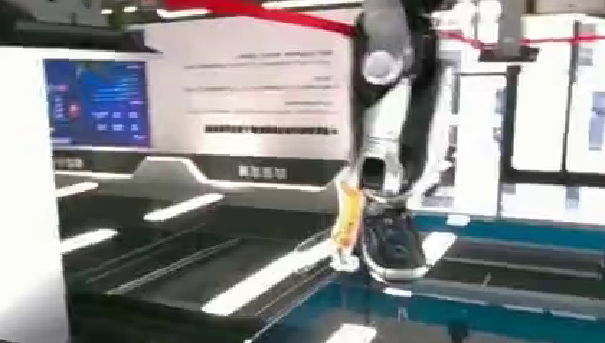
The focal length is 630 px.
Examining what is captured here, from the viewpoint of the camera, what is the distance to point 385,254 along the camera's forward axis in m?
1.879

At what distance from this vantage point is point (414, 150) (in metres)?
1.714

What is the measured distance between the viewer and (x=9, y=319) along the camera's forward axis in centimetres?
344.7

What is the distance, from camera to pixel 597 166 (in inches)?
296.27

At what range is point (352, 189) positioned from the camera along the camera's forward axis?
183.1 centimetres
